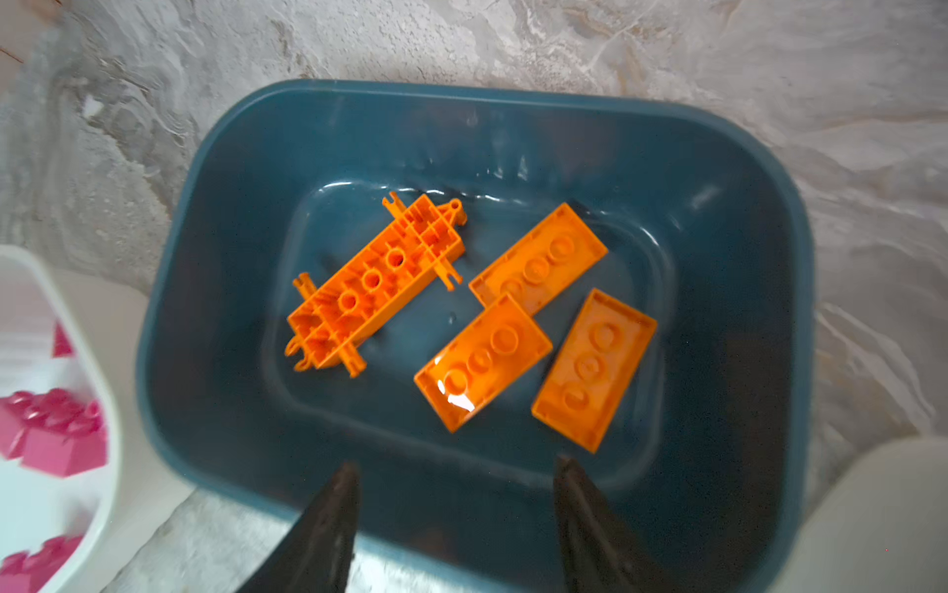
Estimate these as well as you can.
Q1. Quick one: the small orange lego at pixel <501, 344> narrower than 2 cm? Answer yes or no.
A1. No.

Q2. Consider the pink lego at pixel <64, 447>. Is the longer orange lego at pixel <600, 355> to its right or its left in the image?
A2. right

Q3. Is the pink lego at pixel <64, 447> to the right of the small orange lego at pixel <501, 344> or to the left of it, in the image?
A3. left

